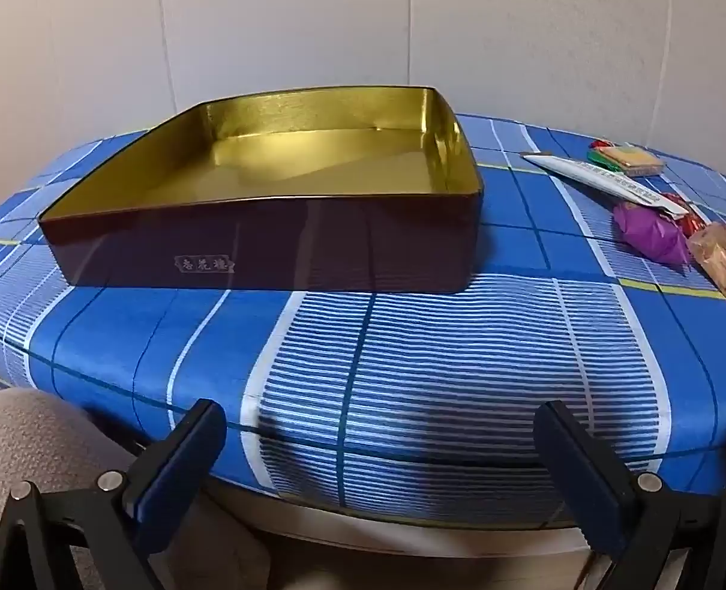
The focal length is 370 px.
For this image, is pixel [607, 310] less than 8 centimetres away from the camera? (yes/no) no
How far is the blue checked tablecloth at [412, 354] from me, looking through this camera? 15.2 centimetres
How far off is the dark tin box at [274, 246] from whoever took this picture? 16.6 centimetres
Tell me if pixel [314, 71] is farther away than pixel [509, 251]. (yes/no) yes
